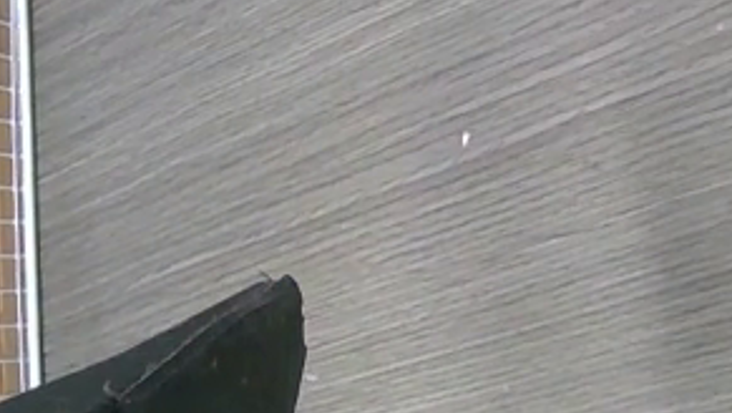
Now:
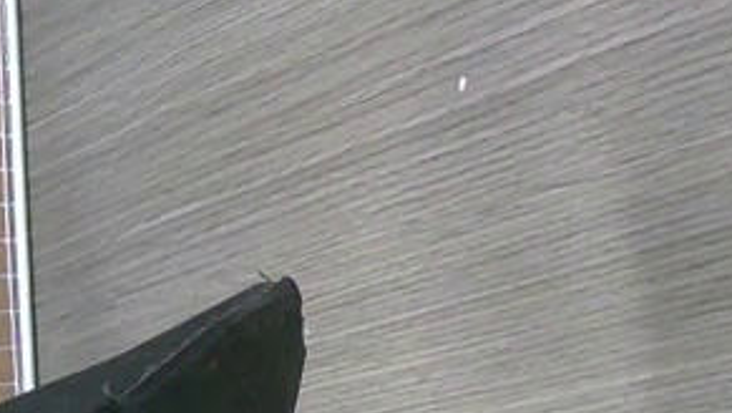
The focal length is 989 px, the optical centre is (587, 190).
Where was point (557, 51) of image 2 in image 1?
[556, 108]
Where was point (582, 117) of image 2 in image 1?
[580, 170]
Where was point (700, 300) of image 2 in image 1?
[695, 344]
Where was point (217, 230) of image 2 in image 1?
[227, 280]
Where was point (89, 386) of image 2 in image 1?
on the gripper
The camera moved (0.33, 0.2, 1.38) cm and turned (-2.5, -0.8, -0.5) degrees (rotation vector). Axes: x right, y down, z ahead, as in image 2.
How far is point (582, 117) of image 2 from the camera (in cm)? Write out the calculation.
Same point in image 1: (580, 170)
Lens distortion: small
With the camera's turn undone = (580, 170) rotated by (2.5, 0.8, 0.5) degrees = (594, 127)
Disparity in x = 594 - 582 = 12 px
Pixels from centre = 594 - 587 = 7 px
Depth = (focal length × move right - pixels from centre × move ahead) / disparity = (989 × 0.33 - 7 × 1.38) / 12 = (326.37 - 9.66) / 12 = 316.71 / 12 = 26.4 cm
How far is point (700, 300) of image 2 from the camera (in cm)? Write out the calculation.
Same point in image 1: (695, 344)
Lens distortion: small
With the camera's turn undone = (695, 344) rotated by (2.5, 0.8, 0.5) degrees = (707, 301)
Disparity in x = 707 - 700 = 7 px, too small to triangulate
Depth ≈ 24.4 cm
